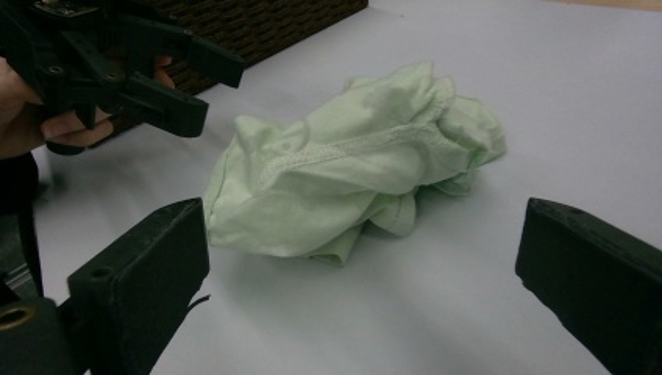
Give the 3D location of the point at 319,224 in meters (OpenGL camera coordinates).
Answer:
(-0.005, -0.016, -0.150)

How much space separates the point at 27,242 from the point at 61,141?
0.256 ft

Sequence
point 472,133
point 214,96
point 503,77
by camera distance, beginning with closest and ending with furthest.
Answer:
point 472,133 < point 503,77 < point 214,96

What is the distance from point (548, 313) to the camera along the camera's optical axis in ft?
0.469

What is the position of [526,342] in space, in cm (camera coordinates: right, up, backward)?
(8.0, -6.3, -13.7)

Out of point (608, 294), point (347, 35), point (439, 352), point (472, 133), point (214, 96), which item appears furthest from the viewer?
point (347, 35)

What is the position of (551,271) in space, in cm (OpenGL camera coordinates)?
(5.2, -2.0, -7.9)

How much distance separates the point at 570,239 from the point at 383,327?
0.099 m

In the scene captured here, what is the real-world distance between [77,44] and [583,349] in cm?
28.3

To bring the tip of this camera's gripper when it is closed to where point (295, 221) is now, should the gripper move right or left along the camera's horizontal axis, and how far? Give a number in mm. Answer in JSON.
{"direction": "left", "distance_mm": 24}

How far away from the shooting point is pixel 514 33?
318 mm

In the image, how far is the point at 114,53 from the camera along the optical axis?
0.227 m

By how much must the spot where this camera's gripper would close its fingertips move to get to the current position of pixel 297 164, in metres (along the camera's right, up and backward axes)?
(-0.023, 0.016, -0.029)

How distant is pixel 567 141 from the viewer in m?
0.209

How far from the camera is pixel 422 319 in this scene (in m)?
0.152

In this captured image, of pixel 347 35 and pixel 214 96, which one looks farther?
pixel 347 35

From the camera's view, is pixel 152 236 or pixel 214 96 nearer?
pixel 152 236

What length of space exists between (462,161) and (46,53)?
0.747ft

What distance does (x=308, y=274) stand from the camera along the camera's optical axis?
17.9 centimetres

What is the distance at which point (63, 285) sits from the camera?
208 mm

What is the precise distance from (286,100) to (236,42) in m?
0.105

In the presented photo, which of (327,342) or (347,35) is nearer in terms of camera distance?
(327,342)

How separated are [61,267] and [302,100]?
0.217m

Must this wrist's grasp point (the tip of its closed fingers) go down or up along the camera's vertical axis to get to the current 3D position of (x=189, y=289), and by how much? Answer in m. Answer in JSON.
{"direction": "down", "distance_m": 0.019}

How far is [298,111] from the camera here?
29.6 cm

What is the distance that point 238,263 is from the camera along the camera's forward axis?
0.194m

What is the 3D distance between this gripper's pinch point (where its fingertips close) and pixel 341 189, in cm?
3.8
